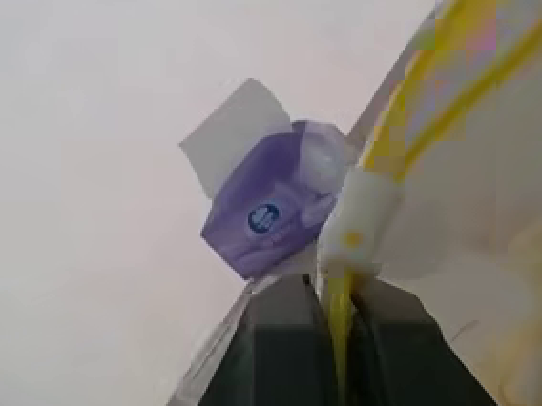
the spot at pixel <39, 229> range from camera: 78.1 cm.
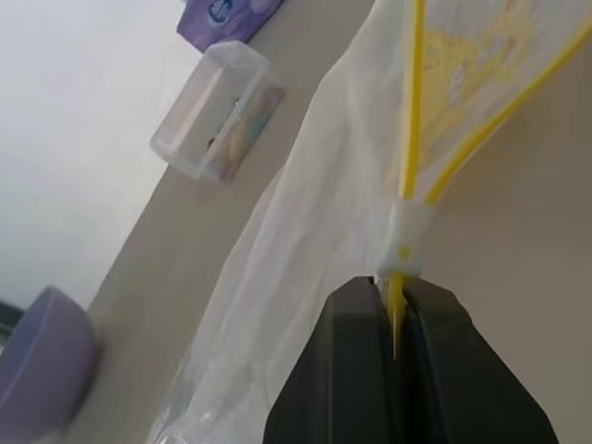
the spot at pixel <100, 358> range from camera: 45.9 cm.
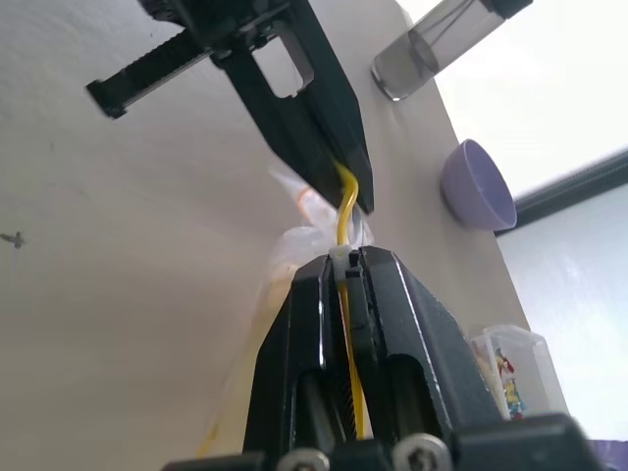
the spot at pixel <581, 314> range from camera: 70.8 cm.
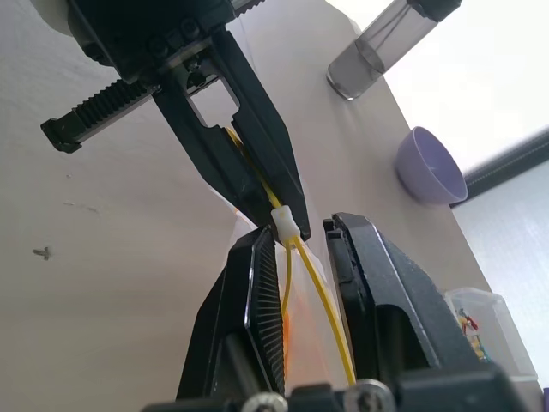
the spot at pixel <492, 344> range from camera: 42.4 cm.
